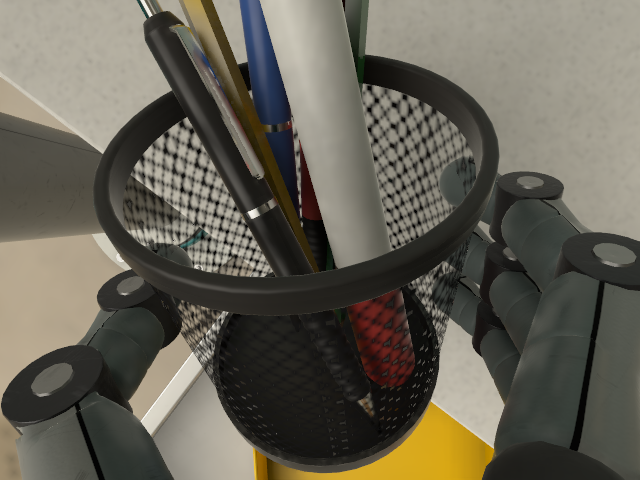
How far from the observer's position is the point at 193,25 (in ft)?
0.318

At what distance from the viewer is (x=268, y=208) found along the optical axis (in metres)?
0.105

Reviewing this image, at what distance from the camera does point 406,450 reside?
0.379 meters

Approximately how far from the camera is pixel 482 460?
14.86 inches

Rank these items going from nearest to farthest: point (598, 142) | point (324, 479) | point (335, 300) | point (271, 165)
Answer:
1. point (335, 300)
2. point (271, 165)
3. point (598, 142)
4. point (324, 479)

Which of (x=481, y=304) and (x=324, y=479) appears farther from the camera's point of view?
(x=324, y=479)

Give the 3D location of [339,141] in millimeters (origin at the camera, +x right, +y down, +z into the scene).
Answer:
(5, -23, 94)

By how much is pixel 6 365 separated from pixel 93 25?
1.345 meters

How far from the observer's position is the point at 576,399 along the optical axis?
0.045 m

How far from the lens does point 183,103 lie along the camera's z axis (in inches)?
3.82

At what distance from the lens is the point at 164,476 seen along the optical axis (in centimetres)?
6.5

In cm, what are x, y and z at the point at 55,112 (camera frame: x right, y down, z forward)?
(-14.8, -7.1, 22.7)

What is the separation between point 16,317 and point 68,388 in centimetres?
140.0

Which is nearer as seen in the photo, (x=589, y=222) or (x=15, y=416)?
(x=15, y=416)

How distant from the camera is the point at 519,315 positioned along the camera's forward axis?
0.287 ft

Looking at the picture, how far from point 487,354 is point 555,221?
45 mm

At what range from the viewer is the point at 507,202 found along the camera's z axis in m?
0.089

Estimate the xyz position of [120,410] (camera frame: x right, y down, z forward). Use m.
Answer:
(-0.036, 0.031, 0.074)

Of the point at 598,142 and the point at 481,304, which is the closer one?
the point at 481,304

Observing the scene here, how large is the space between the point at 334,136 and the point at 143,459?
0.239ft

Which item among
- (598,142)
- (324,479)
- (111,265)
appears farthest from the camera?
(111,265)

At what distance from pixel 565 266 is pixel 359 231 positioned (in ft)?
0.163

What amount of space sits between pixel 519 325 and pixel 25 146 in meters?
0.573
